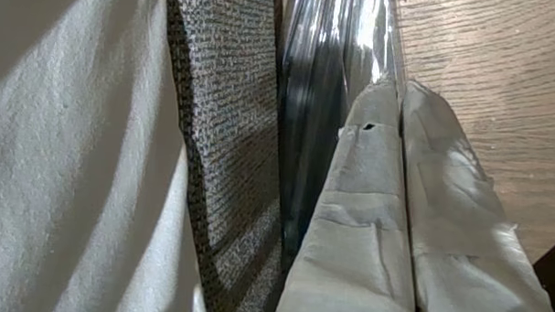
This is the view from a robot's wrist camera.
The camera sees pixel (503, 33) at a depth of 54 cm.
The Euclidean distance from the grey sofa located at (211, 68) to pixel (492, 35) measures 36 cm.
Of pixel (518, 173) and the grey sofa located at (211, 68), the shallower in depth is the grey sofa located at (211, 68).
Looking at pixel (184, 273) and pixel (106, 130), what sits nearer the lens is pixel (106, 130).
The z-distance from the camera to pixel (492, 35) is 54 cm.
From the viewpoint of this photo, pixel (182, 65) is 26 cm away.
